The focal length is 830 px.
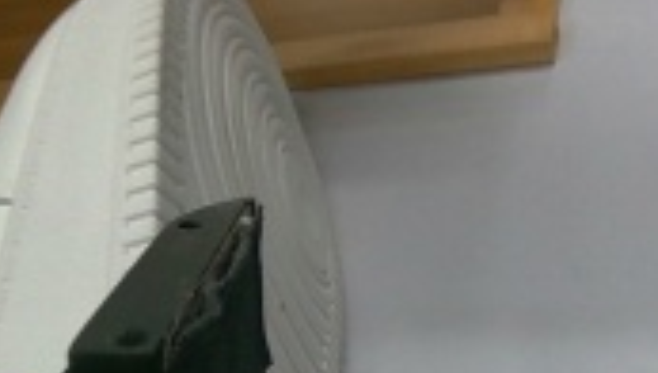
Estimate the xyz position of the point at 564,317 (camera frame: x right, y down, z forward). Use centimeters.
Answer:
(6.3, 3.5, 21.3)

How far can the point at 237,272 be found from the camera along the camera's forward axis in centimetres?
9.0

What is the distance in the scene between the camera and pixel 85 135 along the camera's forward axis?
160 mm

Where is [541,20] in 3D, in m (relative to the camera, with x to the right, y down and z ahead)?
(0.076, -0.059, 0.290)

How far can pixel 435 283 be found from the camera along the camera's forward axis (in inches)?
9.36

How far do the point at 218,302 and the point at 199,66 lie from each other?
0.106m

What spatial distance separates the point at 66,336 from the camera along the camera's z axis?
12.0cm

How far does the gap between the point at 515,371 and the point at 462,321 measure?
0.023 m

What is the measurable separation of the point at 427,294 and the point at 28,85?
11.8 cm

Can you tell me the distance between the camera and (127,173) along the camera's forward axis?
15.1 centimetres

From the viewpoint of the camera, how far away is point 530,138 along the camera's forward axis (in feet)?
0.868

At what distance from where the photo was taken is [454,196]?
26.0 centimetres

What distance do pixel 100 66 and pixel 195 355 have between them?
107 mm

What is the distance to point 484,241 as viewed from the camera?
242mm

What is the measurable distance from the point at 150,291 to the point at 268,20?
0.299 meters

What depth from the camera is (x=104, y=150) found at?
0.156 metres

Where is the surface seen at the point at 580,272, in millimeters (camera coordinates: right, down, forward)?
(69, 24, 221)

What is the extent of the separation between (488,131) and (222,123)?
4.67 inches
